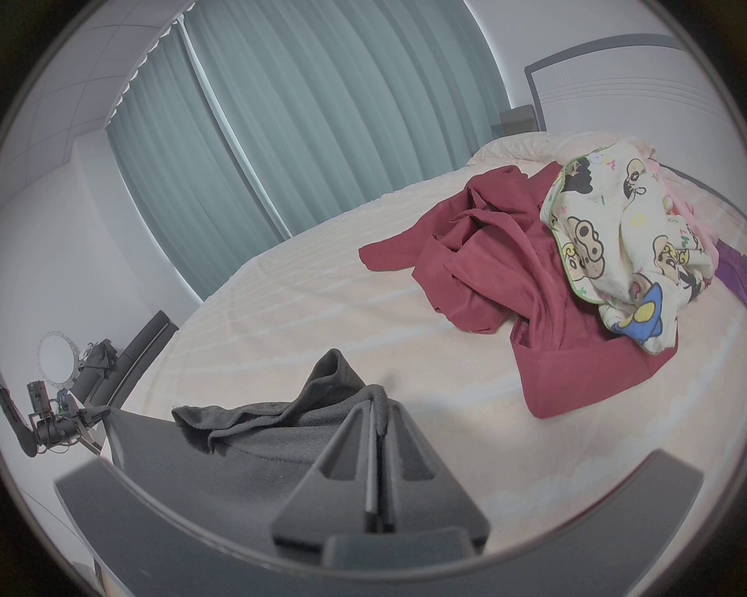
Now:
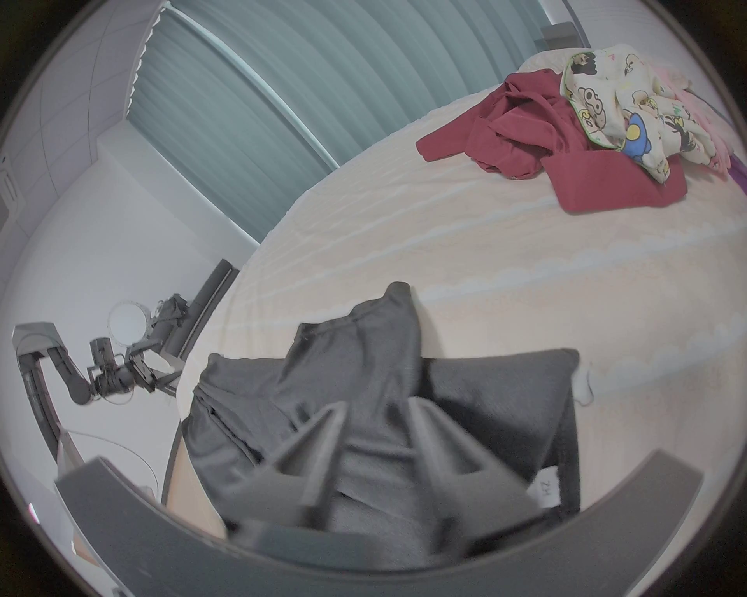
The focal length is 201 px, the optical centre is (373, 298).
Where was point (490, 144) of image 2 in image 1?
[444, 285]
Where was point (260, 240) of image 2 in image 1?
[201, 301]
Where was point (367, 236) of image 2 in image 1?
[290, 376]
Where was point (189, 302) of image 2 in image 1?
[119, 352]
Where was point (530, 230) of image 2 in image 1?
[483, 440]
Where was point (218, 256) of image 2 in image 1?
[156, 306]
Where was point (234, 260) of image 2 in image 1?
[172, 313]
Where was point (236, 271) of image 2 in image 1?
[172, 328]
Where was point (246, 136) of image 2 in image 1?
[205, 186]
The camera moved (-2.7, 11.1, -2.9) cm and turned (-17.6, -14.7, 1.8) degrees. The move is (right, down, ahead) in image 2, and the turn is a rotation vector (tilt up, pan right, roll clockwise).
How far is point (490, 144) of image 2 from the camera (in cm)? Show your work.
Match in image 1: (444, 285)
Lens distortion: too large to triangulate
Depth ~ 17.7 cm
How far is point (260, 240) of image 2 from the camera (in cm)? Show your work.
Match in image 1: (201, 301)
Lens distortion: too large to triangulate
Depth ~ 231.2 cm
